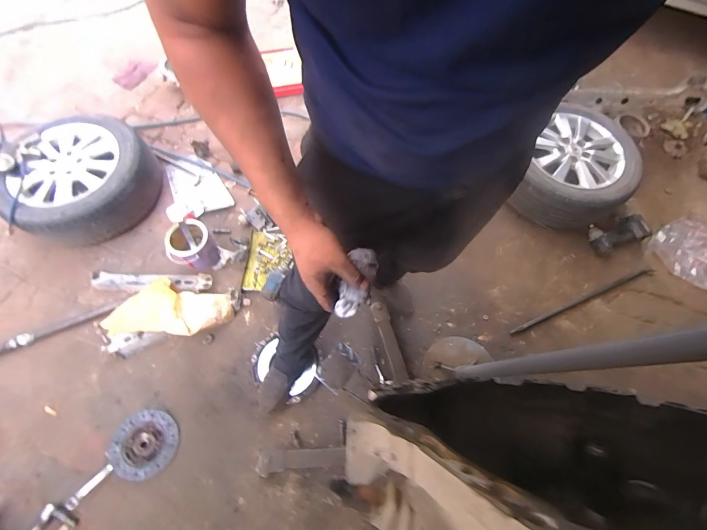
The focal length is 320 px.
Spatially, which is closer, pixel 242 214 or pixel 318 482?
pixel 318 482

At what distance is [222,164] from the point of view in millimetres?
1515

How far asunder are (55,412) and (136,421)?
27.6cm

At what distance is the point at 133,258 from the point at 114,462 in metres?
0.709

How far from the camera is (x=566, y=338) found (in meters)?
1.239

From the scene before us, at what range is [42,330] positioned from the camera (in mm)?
1088

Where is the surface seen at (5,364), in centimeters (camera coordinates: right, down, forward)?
(-114.1, 32.5, 103.8)

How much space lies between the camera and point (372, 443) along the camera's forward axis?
24.1cm

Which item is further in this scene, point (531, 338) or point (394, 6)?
point (531, 338)

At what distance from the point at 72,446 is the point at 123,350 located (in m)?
0.307

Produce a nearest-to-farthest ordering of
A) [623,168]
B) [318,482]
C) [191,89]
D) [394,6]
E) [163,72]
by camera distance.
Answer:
1. [394,6]
2. [191,89]
3. [318,482]
4. [623,168]
5. [163,72]

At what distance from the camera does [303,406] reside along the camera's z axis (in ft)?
3.626

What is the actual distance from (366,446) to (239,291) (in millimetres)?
1092

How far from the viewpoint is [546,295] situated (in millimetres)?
1336

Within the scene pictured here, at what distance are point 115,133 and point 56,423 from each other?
1059 mm

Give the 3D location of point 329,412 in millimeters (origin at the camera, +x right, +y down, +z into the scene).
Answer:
(-85, 511, 1099)

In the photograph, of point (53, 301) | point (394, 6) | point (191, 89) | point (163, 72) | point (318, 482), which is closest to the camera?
point (394, 6)

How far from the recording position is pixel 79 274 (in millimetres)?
1211

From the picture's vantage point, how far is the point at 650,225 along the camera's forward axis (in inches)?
57.16

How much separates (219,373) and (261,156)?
98.4 cm

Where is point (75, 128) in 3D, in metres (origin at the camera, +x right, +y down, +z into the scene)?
(-1.153, -0.567, 1.314)

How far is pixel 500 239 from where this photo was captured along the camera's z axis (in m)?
1.408

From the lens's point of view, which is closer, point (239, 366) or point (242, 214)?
point (239, 366)
